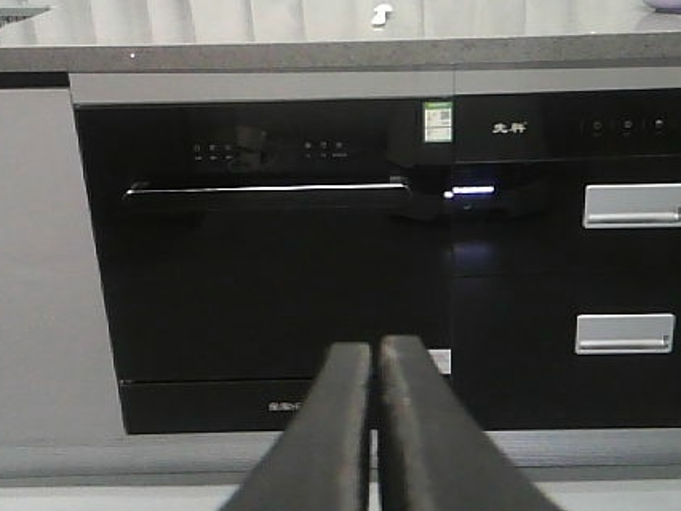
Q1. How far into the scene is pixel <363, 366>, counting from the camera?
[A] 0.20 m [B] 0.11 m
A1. [B]

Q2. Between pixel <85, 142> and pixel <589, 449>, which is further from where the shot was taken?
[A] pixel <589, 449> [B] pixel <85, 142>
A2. [A]

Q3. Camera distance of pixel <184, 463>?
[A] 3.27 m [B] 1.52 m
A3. [B]

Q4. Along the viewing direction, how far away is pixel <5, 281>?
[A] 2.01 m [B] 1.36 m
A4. [B]

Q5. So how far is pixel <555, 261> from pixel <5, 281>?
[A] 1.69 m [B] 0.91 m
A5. [B]

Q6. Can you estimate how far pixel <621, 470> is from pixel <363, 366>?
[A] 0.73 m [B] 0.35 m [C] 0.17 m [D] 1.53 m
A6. [D]

